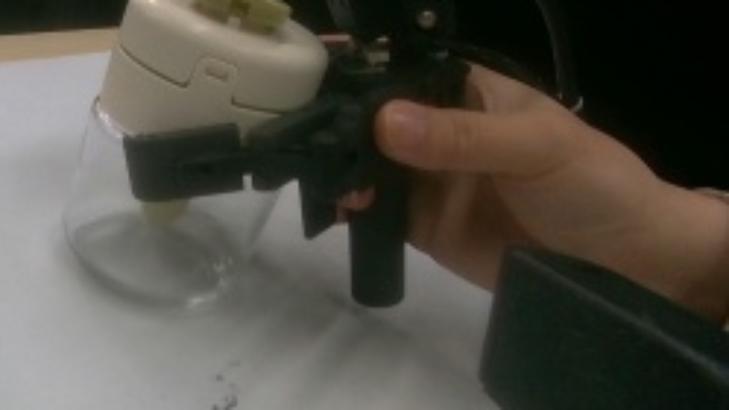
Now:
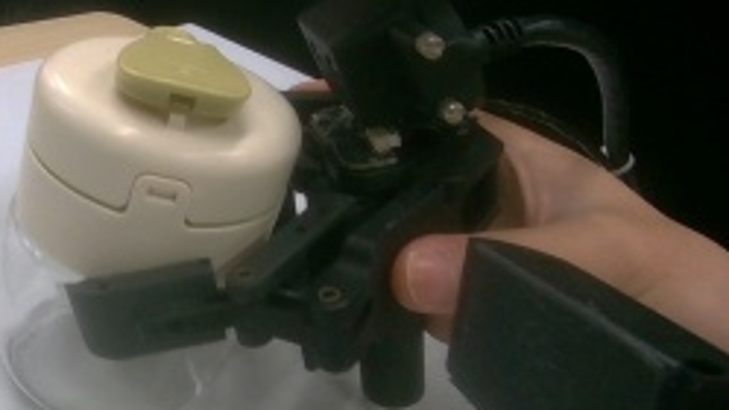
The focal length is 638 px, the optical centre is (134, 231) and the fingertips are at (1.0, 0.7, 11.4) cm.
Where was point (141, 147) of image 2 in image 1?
[206, 39]
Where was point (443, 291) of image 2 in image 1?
[413, 139]
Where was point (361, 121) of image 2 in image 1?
[360, 42]
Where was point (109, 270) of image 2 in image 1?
[163, 129]
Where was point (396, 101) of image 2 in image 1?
[386, 15]
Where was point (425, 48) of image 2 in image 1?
out of view
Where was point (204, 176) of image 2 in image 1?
[250, 64]
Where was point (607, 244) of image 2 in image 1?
[538, 122]
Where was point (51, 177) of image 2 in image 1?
[134, 63]
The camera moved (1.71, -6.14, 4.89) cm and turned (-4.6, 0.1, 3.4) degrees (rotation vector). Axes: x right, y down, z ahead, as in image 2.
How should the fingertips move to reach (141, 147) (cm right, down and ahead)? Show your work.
Same point in image 1: (206, 39)
Lens distortion: small
Corrected for the turn = (206, 39) rotated by (4.6, -0.1, -3.4) degrees = (194, -22)
Shift in y = -22 - 147 = -169 px
Pixels from centre = -22 - 231 = -253 px
Depth = (focal length * move down - pixels from centre * move ahead) / shift = (638 * (-6.14) - (-253) * 4.89) / (-169) = (-3917.32 - (-1237.17)) / (-169) = -2680.15 / (-169) = 15.9 cm
Right of the camera = (x - centre x) * depth / focal length = (141 - 134) * 15.9 / 638 = 0.2 cm
Down from the camera = (y - centre y) * depth / focal length = (147 - 231) * 15.9 / 638 = -2.1 cm
Offset = (right, down, depth) - fingertips = (0.2, -2.1, 15.9) - (1.0, 0.7, 11.4) = (-0.8, -2.8, 4.5) cm
Is that point where the fingertips would close? no
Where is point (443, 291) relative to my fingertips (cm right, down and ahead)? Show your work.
Same point in image 1: (413, 139)
Lens distortion: small
Corrected for the turn = (413, 139) rotated by (4.6, -0.1, -3.4) degrees = (409, 69)
Shift in y = 69 - 291 = -222 px
Pixels from centre = 69 - 231 = -162 px
Depth = (focal length * move down - pixels from centre * move ahead) / shift = (638 * (-6.14) - (-162) * 4.89) / (-222) = (-3917.32 - (-792.18)) / (-222) = -3125.14 / (-222) = 14.1 cm
Right of the camera = (x - centre x) * depth / focal length = (443 - 134) * 14.1 / 638 = 6.8 cm
Down from the camera = (y - centre y) * depth / focal length = (291 - 231) * 14.1 / 638 = 1.3 cm
Offset = (right, down, depth) - fingertips = (6.8, 1.3, 14.1) - (1.0, 0.7, 11.4) = (5.8, 0.6, 2.7) cm
Is that point where the fingertips would close? no
